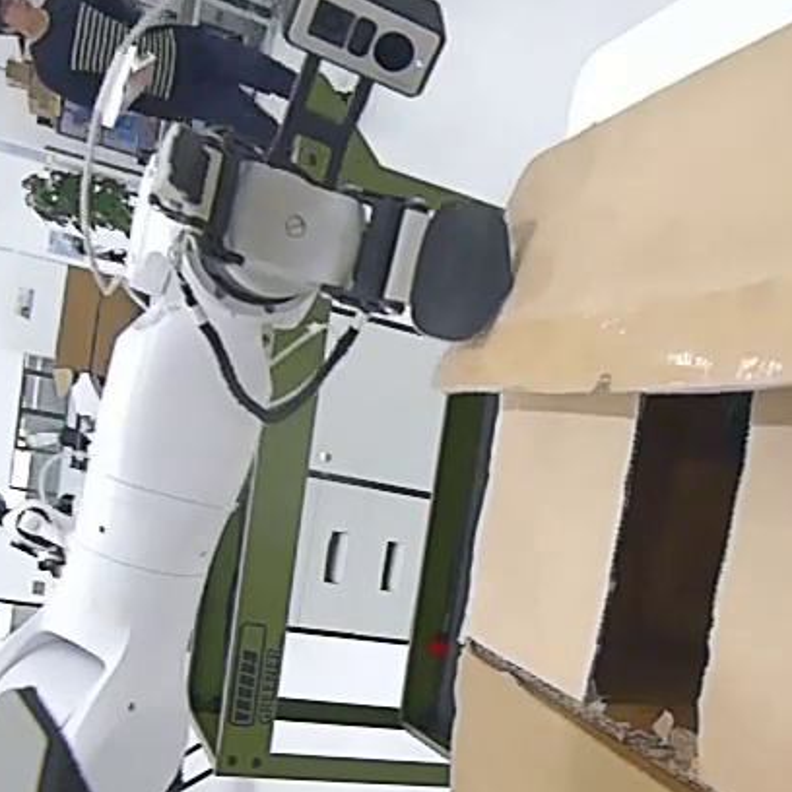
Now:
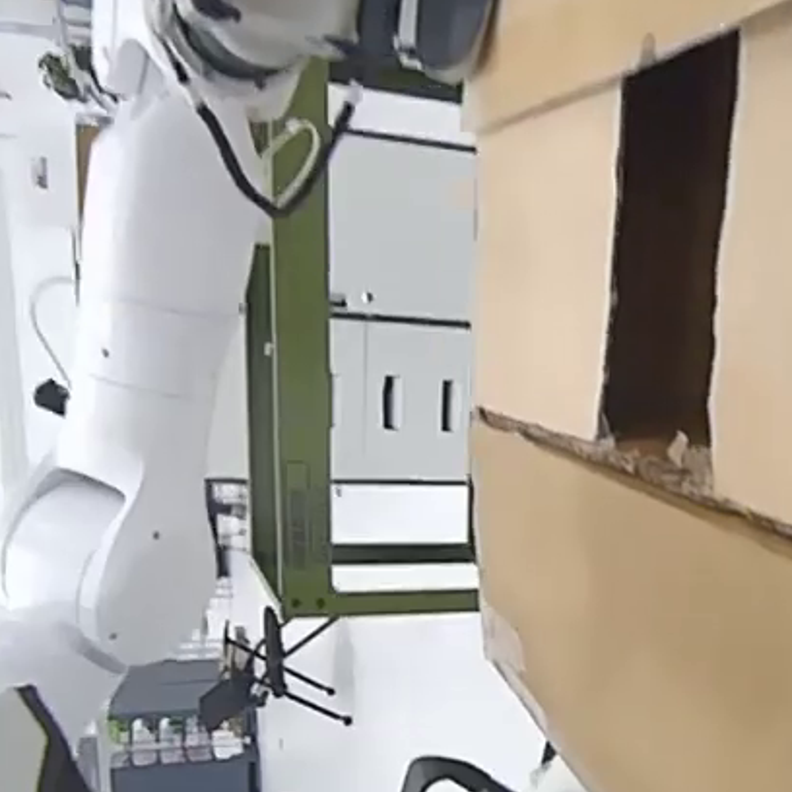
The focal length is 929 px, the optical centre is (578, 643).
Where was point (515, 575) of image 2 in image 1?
out of view
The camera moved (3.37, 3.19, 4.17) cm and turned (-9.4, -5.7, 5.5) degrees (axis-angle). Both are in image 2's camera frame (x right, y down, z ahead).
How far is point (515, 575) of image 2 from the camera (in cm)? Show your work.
Same point in image 1: out of view, so can't triangulate
Estimated depth ≈ 39.2 cm
